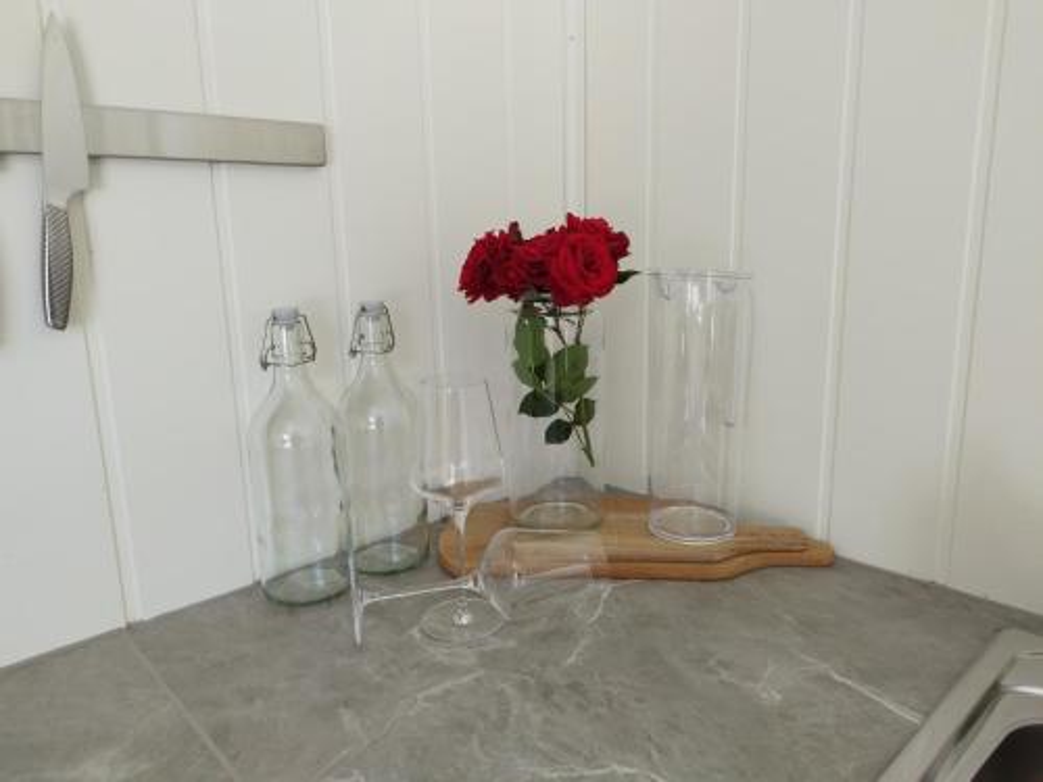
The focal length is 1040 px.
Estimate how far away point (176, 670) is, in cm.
96.7
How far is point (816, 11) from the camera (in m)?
1.080
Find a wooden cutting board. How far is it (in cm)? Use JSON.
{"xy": [651, 549], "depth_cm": 113.0}
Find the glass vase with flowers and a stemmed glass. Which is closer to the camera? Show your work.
Glass vase with flowers: pixel (551, 361), depth ~ 117.5 cm
Stemmed glass: pixel (455, 486), depth ~ 102.8 cm
Depths: 102.8 < 117.5
Closer to the camera: stemmed glass
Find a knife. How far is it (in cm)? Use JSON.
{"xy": [61, 169], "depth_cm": 92.0}
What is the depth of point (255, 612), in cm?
106.0
